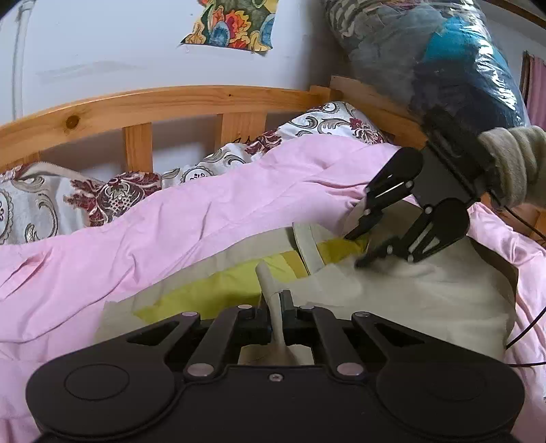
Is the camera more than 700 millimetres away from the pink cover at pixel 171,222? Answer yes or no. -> no
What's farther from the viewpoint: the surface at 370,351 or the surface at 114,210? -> the surface at 114,210
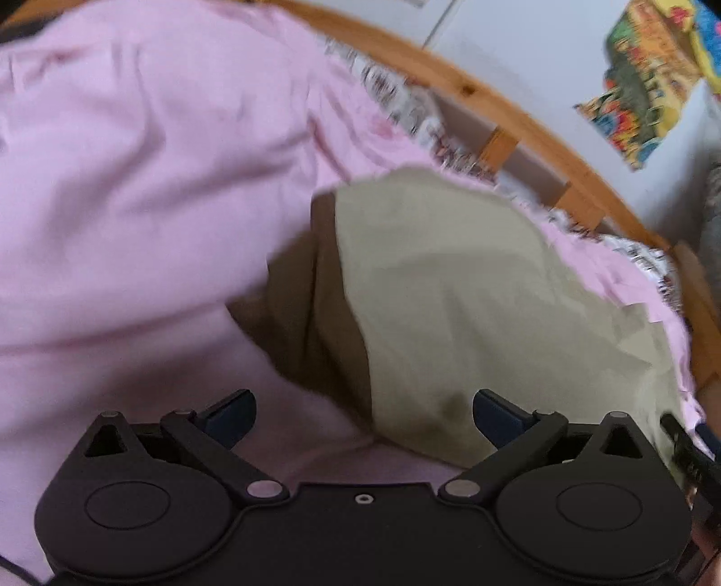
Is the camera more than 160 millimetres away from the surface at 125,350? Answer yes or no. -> no
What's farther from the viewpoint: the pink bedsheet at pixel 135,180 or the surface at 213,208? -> the surface at 213,208
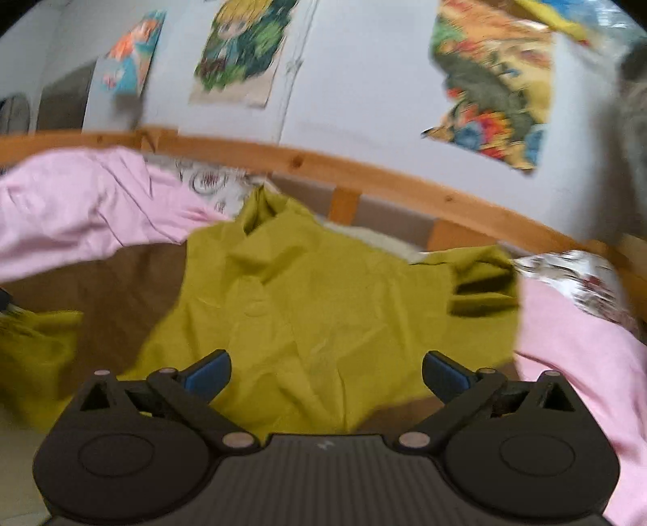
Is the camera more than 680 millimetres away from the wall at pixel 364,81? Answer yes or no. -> no
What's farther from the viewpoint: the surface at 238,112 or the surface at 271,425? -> the surface at 238,112
